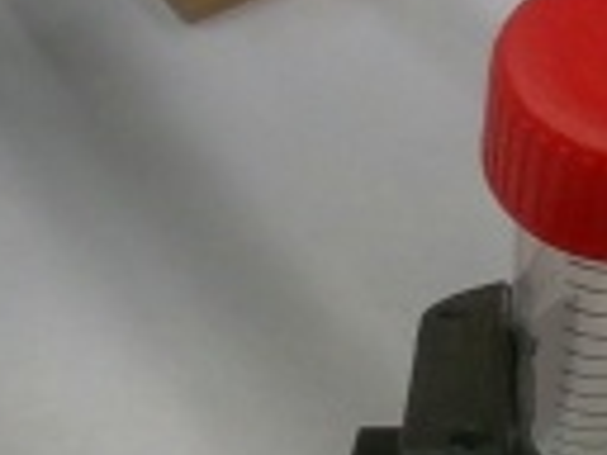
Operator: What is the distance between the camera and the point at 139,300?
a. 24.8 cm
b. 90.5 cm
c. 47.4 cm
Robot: a.
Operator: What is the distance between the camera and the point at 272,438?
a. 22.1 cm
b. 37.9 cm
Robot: a.
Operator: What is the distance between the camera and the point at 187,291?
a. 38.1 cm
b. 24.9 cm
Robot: b.
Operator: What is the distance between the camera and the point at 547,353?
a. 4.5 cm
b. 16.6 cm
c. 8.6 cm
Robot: c.
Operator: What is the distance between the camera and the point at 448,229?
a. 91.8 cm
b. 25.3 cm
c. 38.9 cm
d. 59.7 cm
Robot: b.
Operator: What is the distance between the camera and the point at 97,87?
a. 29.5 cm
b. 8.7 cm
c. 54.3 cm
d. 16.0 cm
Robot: a.
